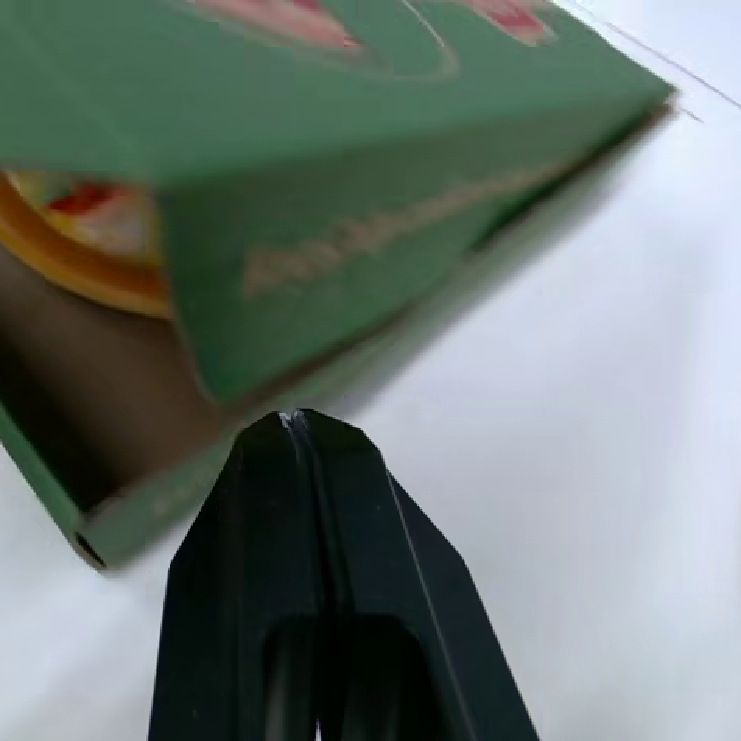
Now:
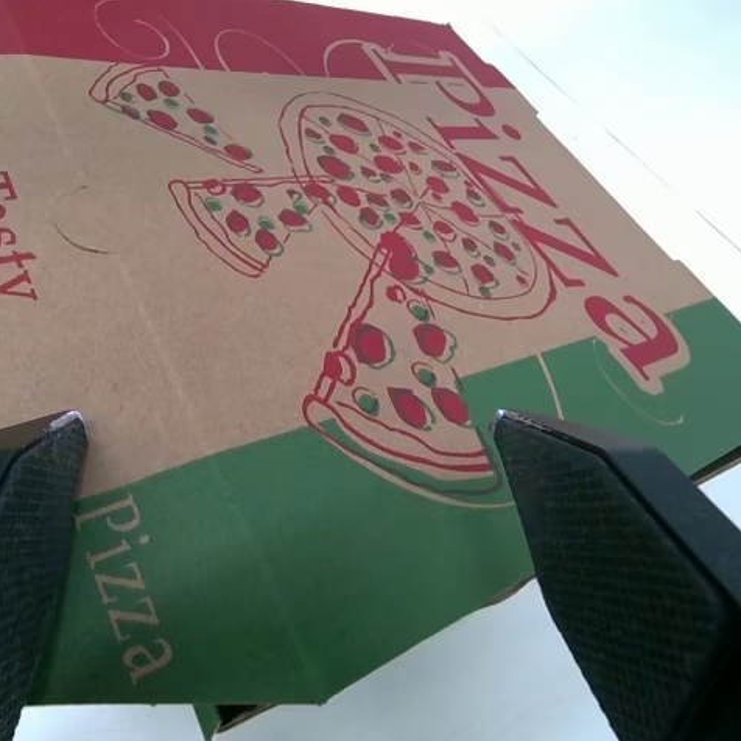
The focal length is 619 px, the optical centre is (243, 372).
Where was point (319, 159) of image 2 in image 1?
out of view
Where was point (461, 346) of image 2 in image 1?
out of view
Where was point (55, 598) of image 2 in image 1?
on the gripper
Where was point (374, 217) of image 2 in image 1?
out of view
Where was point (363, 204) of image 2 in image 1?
out of view
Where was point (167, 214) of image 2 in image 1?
out of view
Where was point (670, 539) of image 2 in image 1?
on the gripper
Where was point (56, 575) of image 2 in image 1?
on the gripper
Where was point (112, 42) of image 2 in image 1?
out of view
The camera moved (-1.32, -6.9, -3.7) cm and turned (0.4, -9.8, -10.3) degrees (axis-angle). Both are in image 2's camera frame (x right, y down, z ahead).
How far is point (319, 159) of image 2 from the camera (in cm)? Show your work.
Same point in image 1: out of view, so can't triangulate
Estimated depth ≈ 18.6 cm
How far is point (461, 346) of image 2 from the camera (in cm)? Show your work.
Same point in image 1: out of view, so can't triangulate
Estimated depth ≈ 16.0 cm
